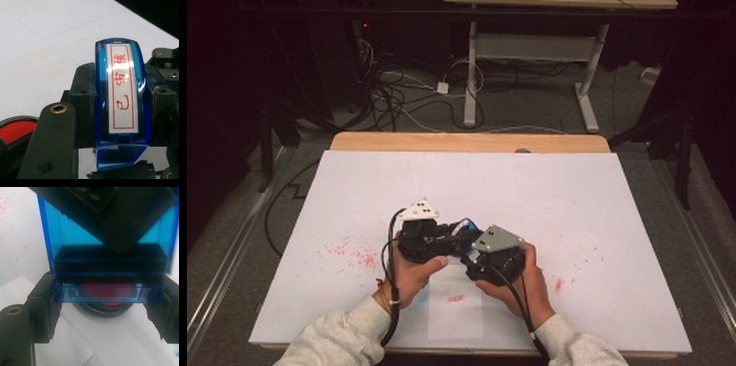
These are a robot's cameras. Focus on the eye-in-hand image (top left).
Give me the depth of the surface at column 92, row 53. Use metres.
roughly 0.317 metres

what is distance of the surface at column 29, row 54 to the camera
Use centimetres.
roughly 27.5 centimetres

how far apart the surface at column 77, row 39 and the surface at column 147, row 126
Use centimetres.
roughly 26.9 centimetres

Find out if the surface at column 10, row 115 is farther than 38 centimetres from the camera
nope

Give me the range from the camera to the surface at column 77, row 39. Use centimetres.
roughly 33.2 centimetres

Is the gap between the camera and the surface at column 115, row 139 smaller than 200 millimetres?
yep

